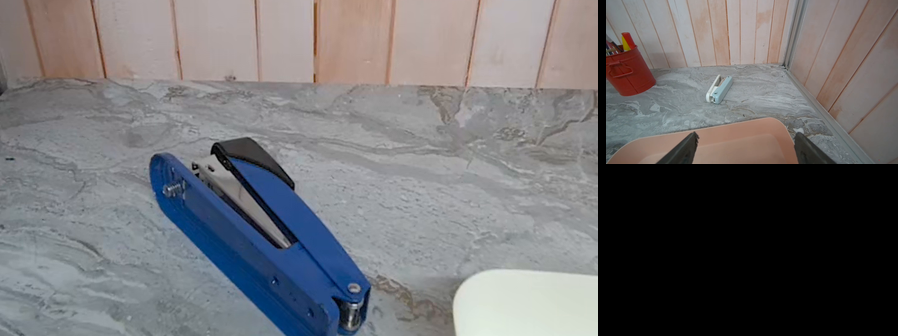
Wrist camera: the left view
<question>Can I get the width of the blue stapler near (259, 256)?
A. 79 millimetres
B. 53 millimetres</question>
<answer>B. 53 millimetres</answer>
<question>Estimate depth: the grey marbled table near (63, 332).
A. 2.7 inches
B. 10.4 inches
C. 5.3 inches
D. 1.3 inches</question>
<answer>B. 10.4 inches</answer>
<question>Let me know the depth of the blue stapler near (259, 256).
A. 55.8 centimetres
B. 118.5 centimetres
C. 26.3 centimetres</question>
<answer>C. 26.3 centimetres</answer>
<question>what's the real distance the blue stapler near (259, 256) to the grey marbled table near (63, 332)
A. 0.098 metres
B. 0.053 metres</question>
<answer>A. 0.098 metres</answer>
